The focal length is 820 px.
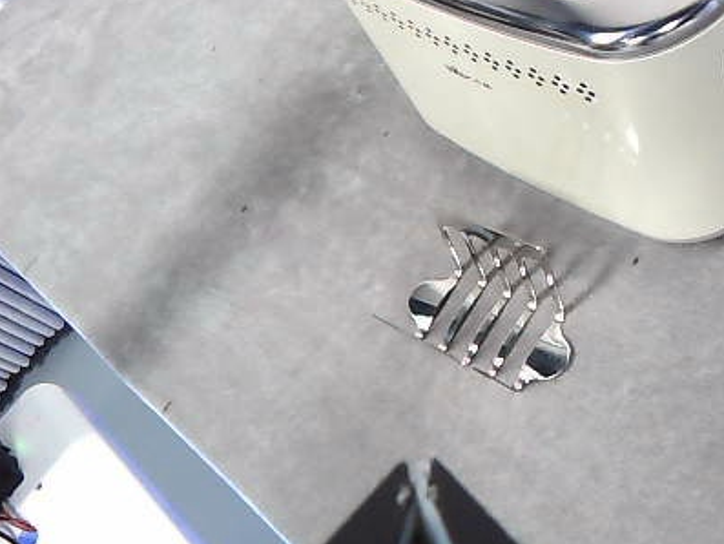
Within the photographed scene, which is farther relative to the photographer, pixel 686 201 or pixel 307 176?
pixel 307 176

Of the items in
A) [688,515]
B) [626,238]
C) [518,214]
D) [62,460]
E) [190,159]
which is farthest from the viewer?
[190,159]

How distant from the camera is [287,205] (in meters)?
0.598

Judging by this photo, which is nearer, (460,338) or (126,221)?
(460,338)

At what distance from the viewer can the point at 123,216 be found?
2.207ft

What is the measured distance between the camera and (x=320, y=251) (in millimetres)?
566

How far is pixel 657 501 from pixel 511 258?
0.166 metres

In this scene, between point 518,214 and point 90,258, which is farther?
point 90,258

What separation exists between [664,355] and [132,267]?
0.401 m

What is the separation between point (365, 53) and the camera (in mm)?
629

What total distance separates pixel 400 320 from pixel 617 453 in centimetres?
15.9

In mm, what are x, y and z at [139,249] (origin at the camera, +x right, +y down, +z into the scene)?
(-170, -17, 648)

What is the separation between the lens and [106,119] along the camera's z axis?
0.737 meters

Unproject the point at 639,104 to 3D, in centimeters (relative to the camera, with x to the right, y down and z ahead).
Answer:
(11.4, -6.9, 33.7)

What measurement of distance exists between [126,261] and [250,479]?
8.78 inches

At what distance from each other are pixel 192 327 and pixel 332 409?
138mm

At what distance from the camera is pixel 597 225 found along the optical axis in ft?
1.571

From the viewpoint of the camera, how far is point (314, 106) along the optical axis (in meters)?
0.630

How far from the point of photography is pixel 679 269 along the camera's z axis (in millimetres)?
444

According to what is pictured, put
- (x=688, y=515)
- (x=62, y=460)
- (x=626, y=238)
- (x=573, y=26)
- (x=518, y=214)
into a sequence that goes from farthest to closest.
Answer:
(x=62, y=460)
(x=518, y=214)
(x=626, y=238)
(x=688, y=515)
(x=573, y=26)

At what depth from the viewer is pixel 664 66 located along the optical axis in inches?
12.46

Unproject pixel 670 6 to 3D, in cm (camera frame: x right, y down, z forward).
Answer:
(11.4, -9.8, 30.5)

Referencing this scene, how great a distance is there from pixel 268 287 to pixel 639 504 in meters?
0.287
